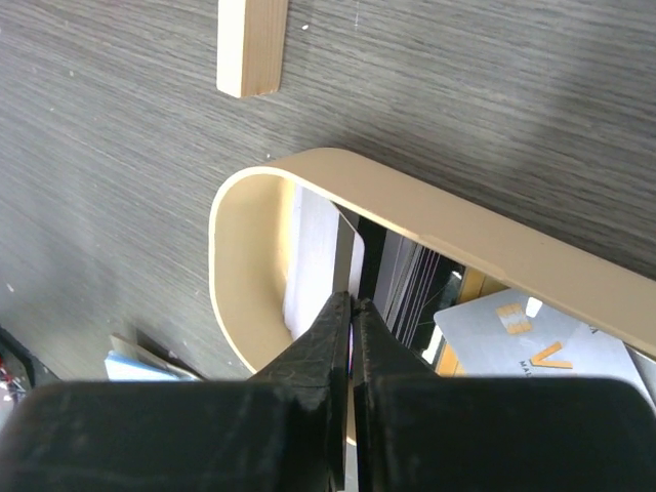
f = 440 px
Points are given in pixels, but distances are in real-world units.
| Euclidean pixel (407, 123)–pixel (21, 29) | 26.5 cm |
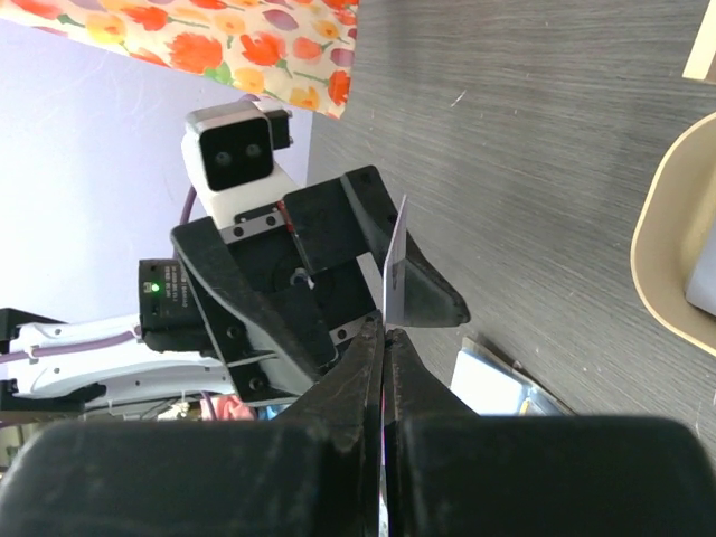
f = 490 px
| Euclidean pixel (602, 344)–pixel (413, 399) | 25.8 cm |
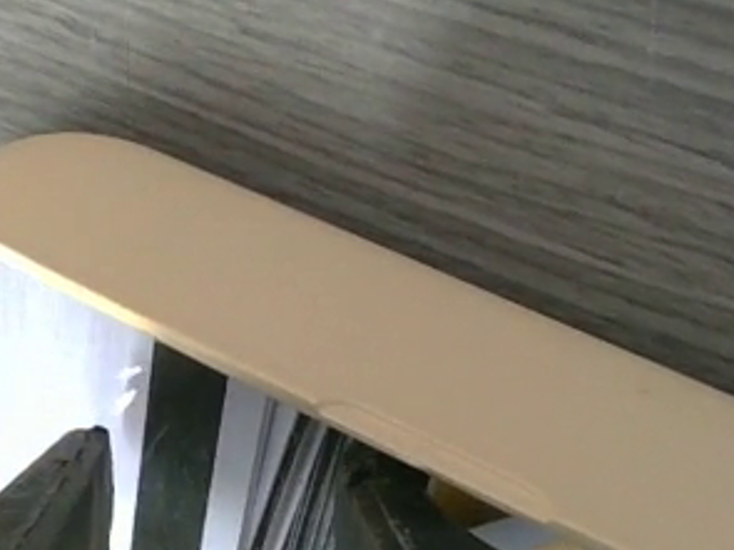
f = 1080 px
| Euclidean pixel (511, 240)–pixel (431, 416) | 3.9 cm |
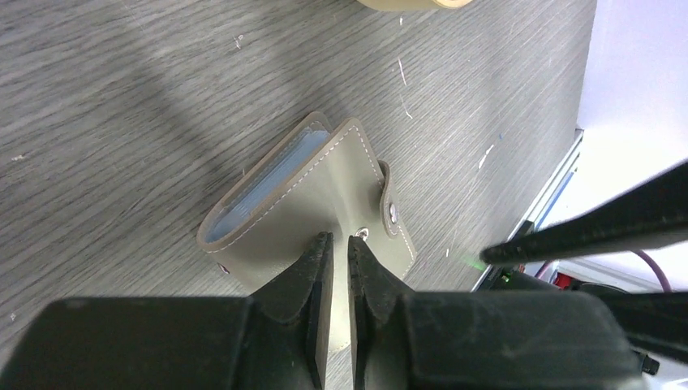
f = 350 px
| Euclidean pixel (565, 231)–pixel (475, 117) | 17.3 cm |
